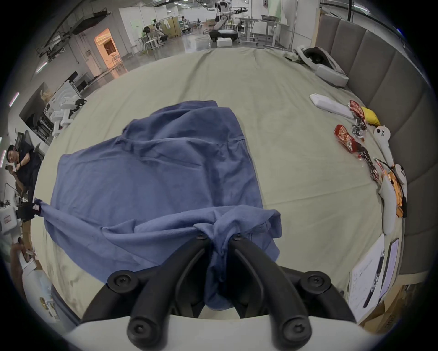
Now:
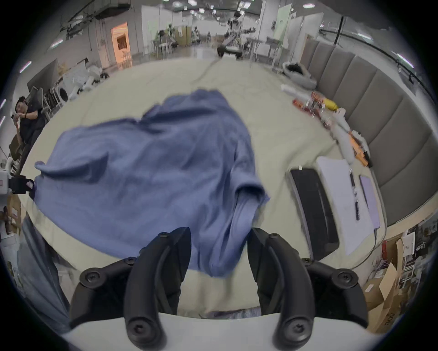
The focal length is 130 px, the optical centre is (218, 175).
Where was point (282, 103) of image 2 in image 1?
[323, 146]
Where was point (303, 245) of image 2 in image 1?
out of view
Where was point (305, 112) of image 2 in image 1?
[352, 156]
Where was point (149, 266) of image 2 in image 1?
on the gripper
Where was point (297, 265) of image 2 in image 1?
on the gripper
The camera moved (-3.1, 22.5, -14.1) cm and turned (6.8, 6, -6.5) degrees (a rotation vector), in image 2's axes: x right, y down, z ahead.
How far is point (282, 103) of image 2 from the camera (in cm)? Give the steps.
Match in image 1: (323, 146)
Lens distortion: too large to triangulate
Depth: about 34.8 cm
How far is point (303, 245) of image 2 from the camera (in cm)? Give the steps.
Match in image 1: out of view, so can't triangulate
Depth: about 15.0 cm
